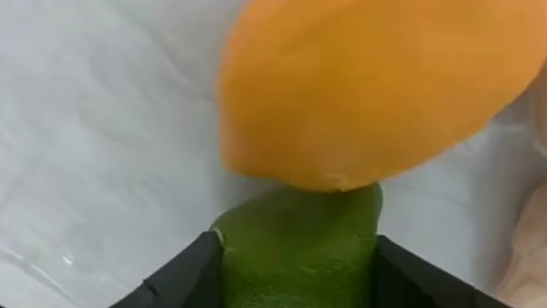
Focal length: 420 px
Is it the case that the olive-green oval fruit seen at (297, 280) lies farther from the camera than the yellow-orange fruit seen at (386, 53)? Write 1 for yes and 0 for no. 1
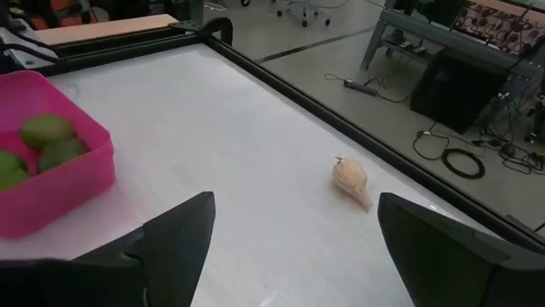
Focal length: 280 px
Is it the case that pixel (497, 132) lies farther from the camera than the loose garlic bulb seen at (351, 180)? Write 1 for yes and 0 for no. 1
